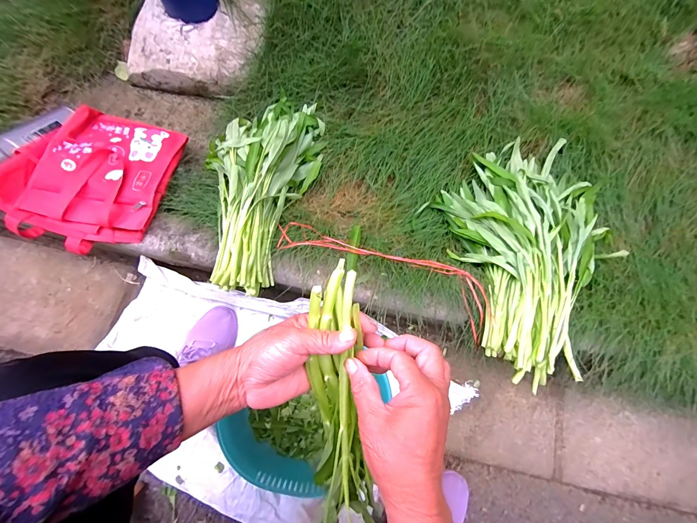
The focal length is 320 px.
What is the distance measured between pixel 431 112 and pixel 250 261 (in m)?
0.540

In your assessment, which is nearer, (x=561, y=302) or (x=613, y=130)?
(x=561, y=302)

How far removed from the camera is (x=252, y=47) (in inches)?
28.79

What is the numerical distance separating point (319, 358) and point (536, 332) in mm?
438

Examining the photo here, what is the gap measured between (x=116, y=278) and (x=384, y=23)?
35.37 inches

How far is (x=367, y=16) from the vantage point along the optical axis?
31.16 inches

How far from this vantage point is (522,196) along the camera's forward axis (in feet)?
2.041

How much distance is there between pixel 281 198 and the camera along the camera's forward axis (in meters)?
0.616

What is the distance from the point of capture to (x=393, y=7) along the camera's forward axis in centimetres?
81.8

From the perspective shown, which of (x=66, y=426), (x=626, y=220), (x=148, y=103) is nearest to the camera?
(x=66, y=426)

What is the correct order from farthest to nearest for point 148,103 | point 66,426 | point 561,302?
1. point 148,103
2. point 561,302
3. point 66,426

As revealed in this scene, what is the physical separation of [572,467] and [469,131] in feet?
2.492

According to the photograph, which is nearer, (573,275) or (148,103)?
(573,275)

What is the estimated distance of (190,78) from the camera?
75.1cm

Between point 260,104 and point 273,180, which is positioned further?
point 260,104

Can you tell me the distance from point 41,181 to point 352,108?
646 millimetres

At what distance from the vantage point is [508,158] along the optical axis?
0.709 m

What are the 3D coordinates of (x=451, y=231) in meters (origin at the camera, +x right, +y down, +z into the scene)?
(0.216, -0.062, 0.669)

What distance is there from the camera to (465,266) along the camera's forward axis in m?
0.619

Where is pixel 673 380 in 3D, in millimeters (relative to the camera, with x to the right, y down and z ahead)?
(573, 210, 566)

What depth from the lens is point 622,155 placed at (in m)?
0.752

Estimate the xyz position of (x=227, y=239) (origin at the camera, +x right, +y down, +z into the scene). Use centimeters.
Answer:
(-21.4, -3.9, 56.8)

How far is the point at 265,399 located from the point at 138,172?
58.8 cm
